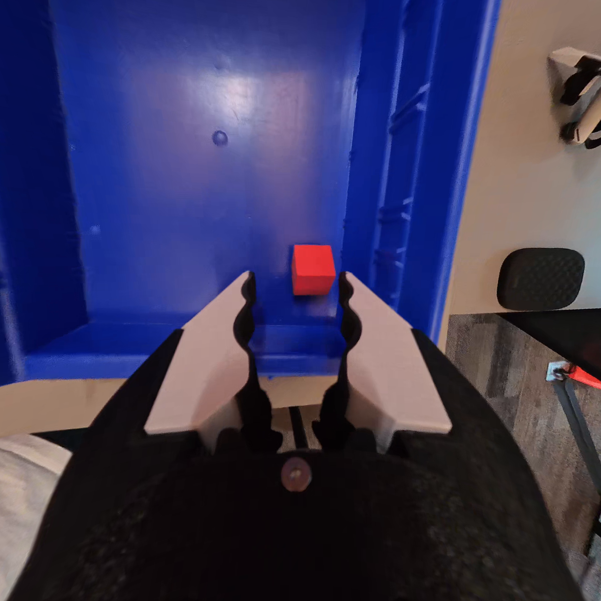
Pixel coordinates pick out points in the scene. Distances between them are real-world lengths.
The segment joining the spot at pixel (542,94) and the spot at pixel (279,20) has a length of 56.3 centimeters.
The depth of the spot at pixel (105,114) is 15.6 centimeters.
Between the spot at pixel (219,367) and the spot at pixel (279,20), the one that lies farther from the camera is the spot at pixel (279,20).
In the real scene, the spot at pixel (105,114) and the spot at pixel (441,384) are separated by 22.9 centimeters, point to point.
